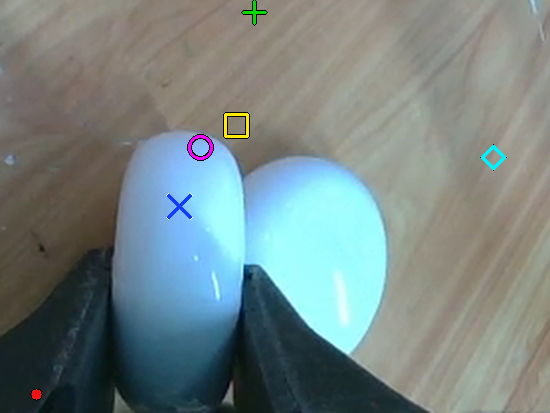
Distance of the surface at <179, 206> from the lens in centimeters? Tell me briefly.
Somewhere near 11.5 cm.
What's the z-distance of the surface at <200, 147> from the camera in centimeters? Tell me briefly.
Approximately 12.4 cm.
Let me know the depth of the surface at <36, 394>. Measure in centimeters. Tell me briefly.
It's roughly 7.9 cm from the lens.
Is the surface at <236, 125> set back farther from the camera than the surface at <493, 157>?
No.
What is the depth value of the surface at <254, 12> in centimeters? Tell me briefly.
About 17.4 cm.
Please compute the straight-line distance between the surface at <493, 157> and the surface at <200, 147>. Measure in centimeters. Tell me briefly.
roughly 15.8 cm
